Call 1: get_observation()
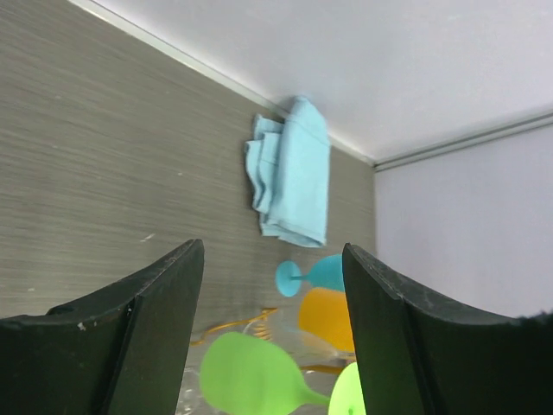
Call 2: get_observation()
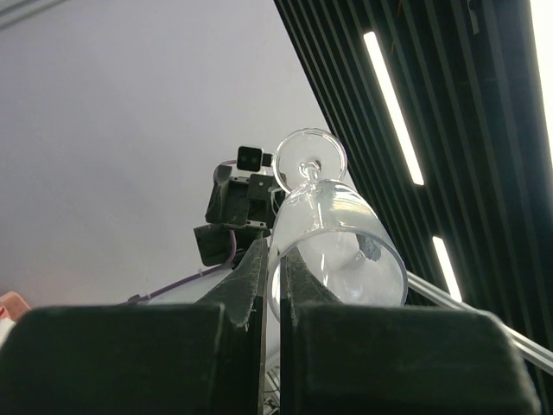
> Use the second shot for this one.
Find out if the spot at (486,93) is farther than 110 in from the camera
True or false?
false
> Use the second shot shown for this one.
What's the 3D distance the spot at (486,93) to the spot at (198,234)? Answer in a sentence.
The distance of the spot at (486,93) from the spot at (198,234) is about 73.5 in.
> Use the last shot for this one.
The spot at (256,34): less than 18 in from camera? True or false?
false
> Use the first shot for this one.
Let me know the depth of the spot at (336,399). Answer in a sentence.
Relative to the camera, the spot at (336,399) sits at a depth of 10.1 in.
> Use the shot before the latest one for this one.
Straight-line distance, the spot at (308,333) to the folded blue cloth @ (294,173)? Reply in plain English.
Straight-line distance, the spot at (308,333) to the folded blue cloth @ (294,173): 13.3 in.
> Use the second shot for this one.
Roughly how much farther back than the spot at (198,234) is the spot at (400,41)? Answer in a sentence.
From the viewpoint, the spot at (400,41) is farther than the spot at (198,234) by approximately 59.7 in.
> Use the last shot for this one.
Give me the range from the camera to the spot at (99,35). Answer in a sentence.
Measured from the camera, the spot at (99,35) is 27.1 in away.
